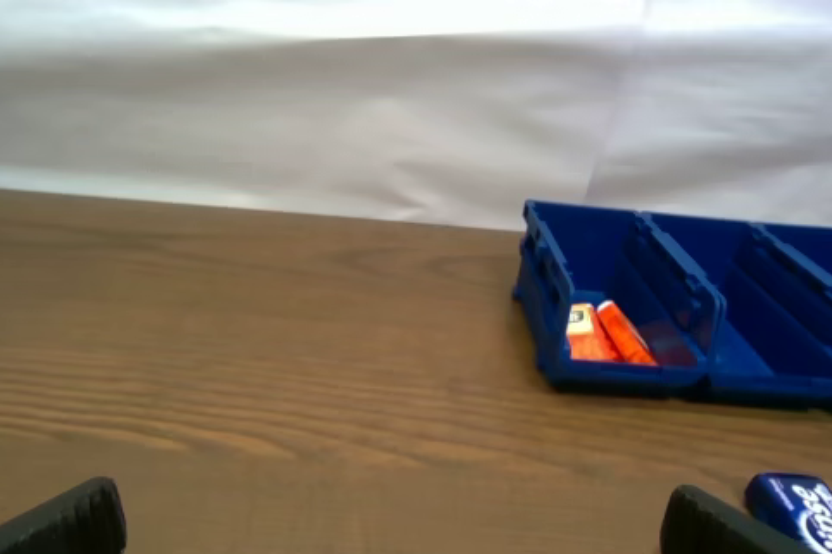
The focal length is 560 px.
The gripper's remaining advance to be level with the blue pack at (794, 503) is 157 millimetres.
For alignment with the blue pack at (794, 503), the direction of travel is right.
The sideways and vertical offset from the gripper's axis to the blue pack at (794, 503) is 206 millimetres to the right and 144 millimetres down.
